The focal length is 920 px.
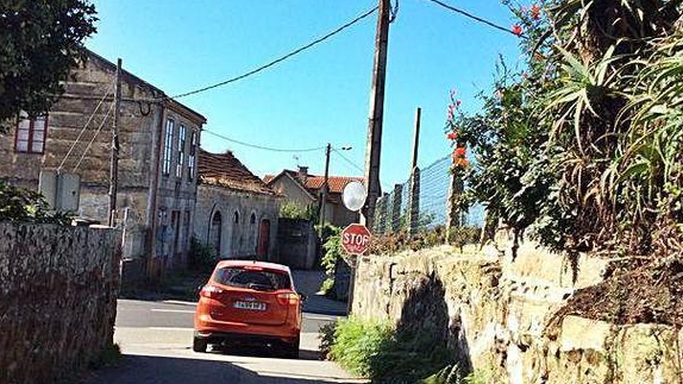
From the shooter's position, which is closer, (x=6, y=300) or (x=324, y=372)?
(x=6, y=300)

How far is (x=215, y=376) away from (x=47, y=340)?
8.68 ft

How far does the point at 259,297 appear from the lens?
1444 centimetres

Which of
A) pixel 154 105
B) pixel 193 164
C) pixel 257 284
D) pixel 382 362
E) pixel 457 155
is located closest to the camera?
pixel 457 155

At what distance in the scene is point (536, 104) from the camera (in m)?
7.99

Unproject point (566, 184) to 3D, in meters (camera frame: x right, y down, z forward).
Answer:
(1.72, -0.06, 7.14)

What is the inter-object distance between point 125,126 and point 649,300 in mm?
27085

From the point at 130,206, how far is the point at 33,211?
22.0 metres

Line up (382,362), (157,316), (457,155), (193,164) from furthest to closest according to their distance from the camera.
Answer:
(193,164)
(157,316)
(382,362)
(457,155)

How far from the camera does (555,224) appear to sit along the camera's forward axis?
723 cm

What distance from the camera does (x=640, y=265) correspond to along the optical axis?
6026 mm

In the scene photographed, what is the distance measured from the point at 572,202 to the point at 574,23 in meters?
1.59

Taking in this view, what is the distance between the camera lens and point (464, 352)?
29.3 feet

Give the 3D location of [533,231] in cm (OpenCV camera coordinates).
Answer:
(156, 32, 759)

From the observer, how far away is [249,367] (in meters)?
12.5

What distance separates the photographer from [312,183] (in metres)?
79.0

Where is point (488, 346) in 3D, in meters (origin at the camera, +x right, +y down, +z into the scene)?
(1.27, 1.34, 8.04)

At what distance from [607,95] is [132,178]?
25540mm

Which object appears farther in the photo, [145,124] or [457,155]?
[145,124]

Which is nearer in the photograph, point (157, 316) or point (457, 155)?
point (457, 155)

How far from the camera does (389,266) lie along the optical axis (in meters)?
15.2

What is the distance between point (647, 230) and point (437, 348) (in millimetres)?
4199

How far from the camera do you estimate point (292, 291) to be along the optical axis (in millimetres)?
14678
